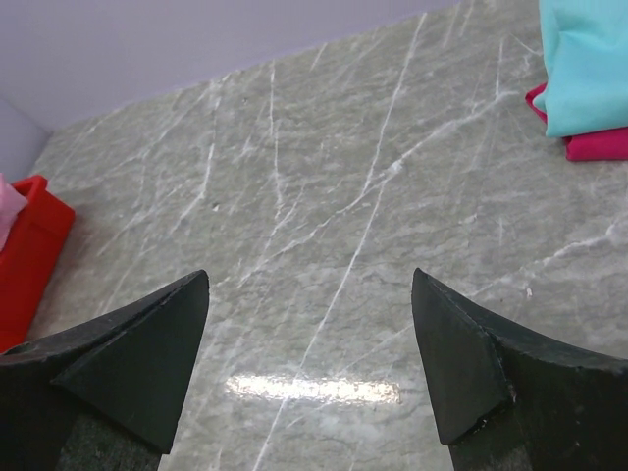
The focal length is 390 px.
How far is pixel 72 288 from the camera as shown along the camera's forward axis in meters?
0.525

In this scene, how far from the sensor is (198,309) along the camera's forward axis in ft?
0.451

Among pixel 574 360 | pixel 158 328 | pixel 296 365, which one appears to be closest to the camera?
pixel 574 360

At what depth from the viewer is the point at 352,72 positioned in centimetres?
53.1

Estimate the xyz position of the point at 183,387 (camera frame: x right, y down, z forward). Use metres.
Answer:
(-0.045, 0.050, 0.124)

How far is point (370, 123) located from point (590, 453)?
44.7cm

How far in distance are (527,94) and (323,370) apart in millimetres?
341

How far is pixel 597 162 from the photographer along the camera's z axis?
0.337 meters

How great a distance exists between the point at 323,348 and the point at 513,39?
41.3 cm

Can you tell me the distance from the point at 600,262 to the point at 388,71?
0.340 meters

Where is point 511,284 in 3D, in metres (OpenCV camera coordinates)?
(0.155, 0.041, 0.313)

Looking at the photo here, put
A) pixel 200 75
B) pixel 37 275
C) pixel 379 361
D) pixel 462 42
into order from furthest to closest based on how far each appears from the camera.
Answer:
pixel 200 75, pixel 37 275, pixel 462 42, pixel 379 361

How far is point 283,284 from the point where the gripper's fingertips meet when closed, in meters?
0.253

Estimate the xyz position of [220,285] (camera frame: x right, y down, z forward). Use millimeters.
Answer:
(-113, 57, 429)

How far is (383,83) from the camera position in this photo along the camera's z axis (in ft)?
1.626

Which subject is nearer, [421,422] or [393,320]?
[421,422]

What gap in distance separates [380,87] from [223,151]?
0.766ft

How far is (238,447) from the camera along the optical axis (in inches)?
12.99

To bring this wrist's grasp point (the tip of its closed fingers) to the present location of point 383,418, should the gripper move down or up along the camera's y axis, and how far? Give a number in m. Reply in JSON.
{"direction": "down", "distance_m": 0.126}

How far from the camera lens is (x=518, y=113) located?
15.53 inches

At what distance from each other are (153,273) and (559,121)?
464mm

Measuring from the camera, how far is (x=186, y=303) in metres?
0.126

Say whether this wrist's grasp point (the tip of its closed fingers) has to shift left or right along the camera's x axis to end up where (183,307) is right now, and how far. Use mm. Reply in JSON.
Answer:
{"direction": "left", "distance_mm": 39}

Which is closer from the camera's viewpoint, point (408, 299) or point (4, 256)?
point (408, 299)

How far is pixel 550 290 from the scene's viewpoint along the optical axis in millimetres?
300

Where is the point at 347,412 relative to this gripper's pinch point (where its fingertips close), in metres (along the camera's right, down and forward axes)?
(0.026, 0.127, 0.162)

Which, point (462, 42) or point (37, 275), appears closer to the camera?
point (462, 42)
